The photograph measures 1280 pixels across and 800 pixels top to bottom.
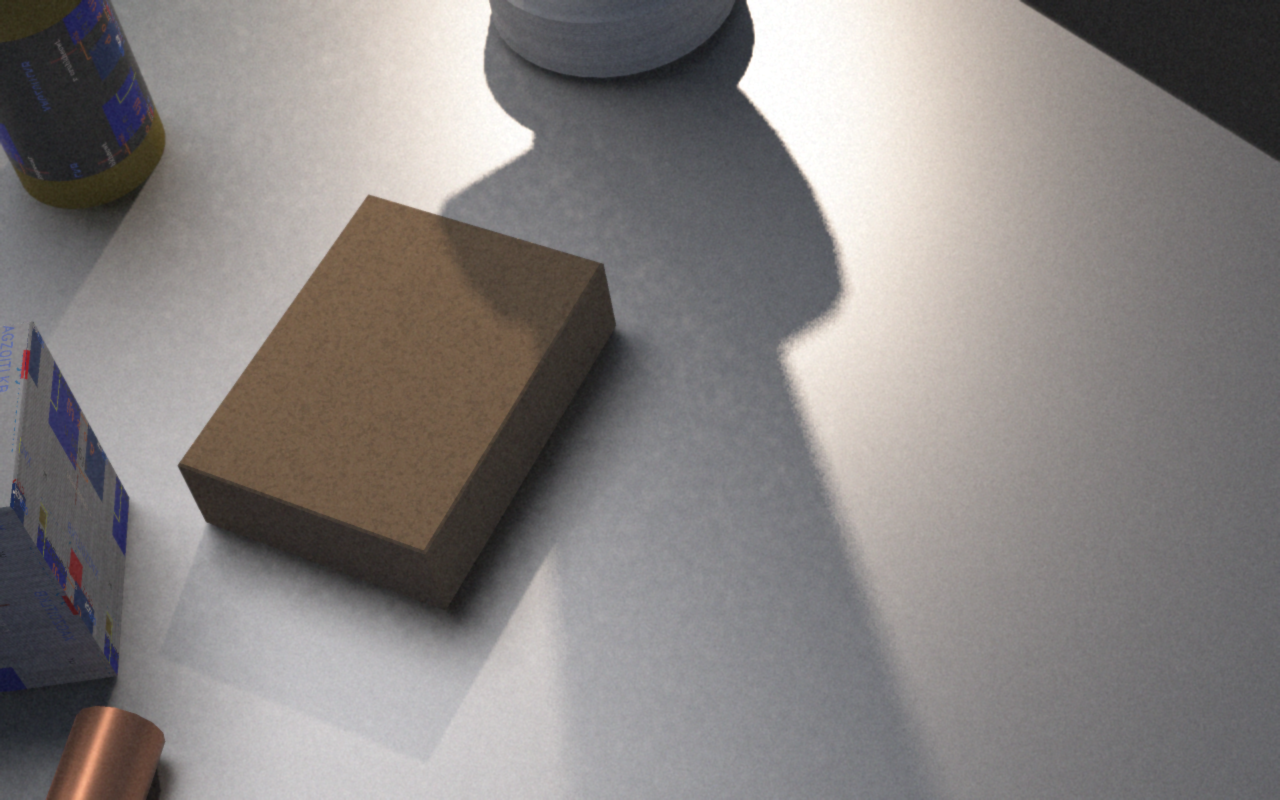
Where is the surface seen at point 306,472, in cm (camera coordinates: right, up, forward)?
(-10.2, -2.2, 66.4)

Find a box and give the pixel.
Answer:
(402, 398)

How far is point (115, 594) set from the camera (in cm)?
67.7

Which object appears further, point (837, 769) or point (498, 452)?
point (498, 452)

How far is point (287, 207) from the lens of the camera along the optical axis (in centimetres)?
77.9

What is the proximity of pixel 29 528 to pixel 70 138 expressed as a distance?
20.5cm

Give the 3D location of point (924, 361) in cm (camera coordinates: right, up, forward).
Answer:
(9.2, 1.2, 70.3)

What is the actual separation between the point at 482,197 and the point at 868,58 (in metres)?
0.150

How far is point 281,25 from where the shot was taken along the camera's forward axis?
837 millimetres

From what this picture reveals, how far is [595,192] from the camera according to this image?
2.511 feet

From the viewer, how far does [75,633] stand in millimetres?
646

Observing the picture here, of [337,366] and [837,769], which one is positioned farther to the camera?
[337,366]

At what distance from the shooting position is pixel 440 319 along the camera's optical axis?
2.279 feet

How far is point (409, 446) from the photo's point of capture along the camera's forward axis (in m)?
0.666

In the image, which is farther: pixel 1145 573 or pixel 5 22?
pixel 5 22

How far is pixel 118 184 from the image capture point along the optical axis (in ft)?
2.584

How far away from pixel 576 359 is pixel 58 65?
20.7 centimetres

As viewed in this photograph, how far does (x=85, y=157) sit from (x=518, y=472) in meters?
0.210
